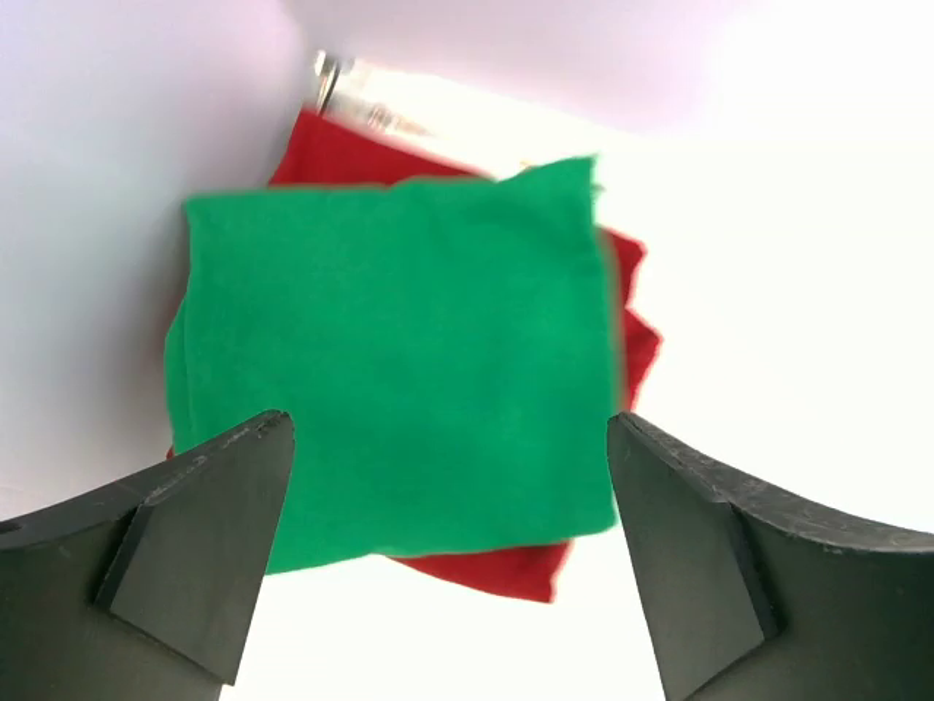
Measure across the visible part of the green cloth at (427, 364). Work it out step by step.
True span ≈ 22.7 cm
Edge pixels: (168, 390), (614, 347)
Span in the image = sqrt((614 - 168)^2 + (390 - 347)^2) = 448 px
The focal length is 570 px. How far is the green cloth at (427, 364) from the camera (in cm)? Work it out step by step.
Distance from the camera = focal length * true span / span in the image = 570 * 22.7 / 448 = 28.9 cm
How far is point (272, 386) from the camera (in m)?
0.29
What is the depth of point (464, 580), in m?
0.31
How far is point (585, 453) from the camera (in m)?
0.29
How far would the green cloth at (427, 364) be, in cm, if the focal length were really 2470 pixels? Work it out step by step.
Distance from the camera = focal length * true span / span in the image = 2470 * 22.7 / 448 = 125.2 cm
